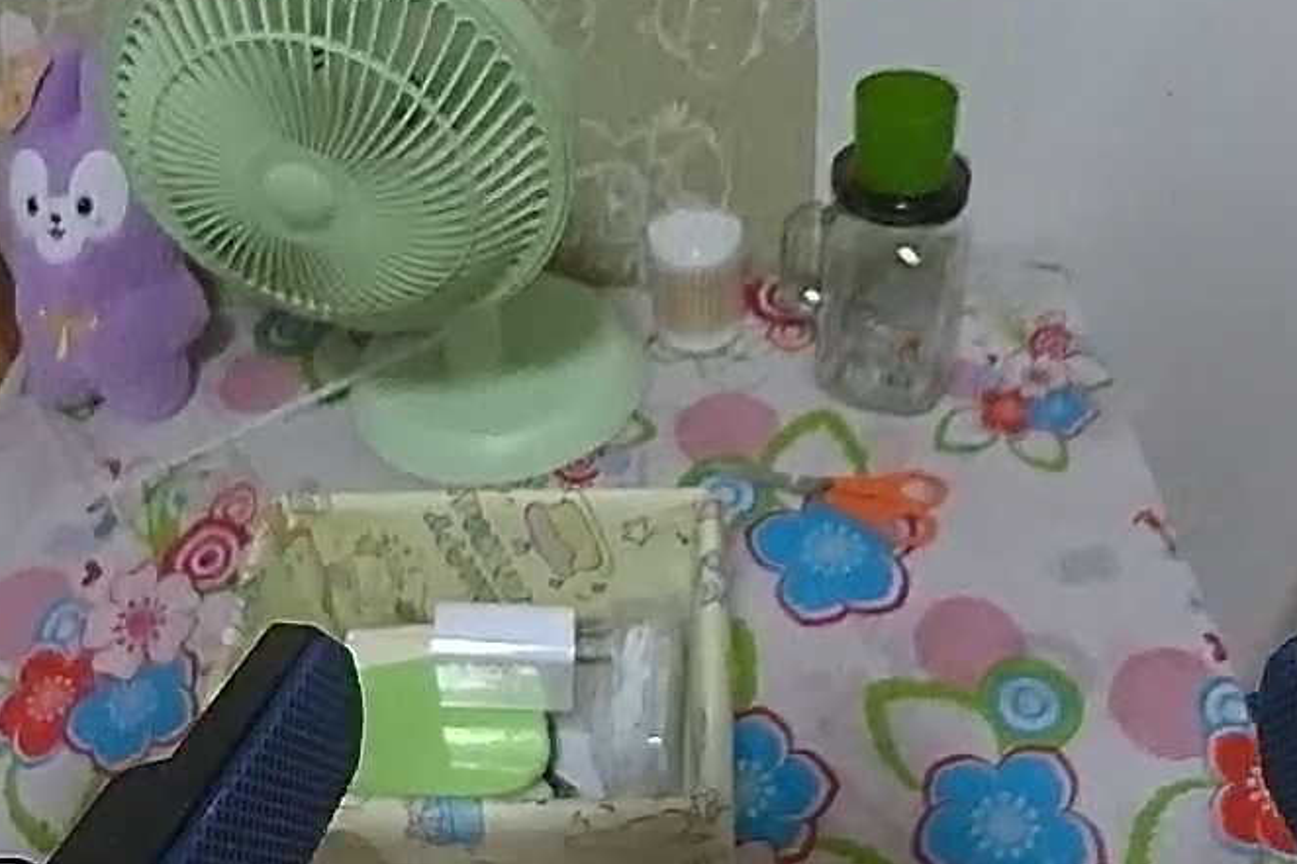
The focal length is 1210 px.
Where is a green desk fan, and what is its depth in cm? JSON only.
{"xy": [347, 145], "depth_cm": 44.5}
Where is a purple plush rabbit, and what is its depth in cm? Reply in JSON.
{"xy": [93, 243], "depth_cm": 59.7}
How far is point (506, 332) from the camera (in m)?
0.684
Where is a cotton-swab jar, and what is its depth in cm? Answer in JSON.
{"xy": [694, 277], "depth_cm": 67.7}
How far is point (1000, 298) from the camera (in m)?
0.759
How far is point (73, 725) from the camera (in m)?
0.480
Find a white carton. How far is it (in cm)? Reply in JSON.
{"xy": [504, 645], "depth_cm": 43.9}
